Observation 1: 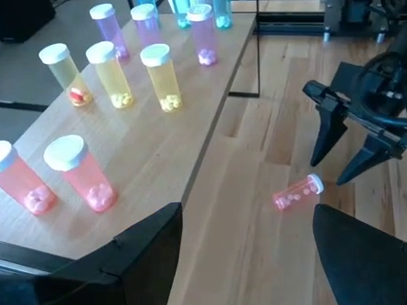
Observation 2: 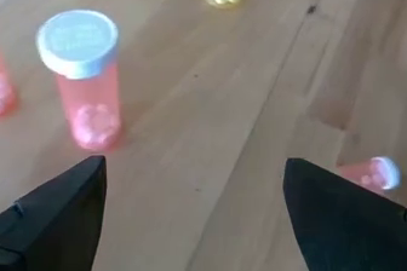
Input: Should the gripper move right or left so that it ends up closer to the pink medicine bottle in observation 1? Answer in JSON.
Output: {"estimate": "right"}
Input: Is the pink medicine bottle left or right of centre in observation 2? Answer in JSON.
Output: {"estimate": "left"}
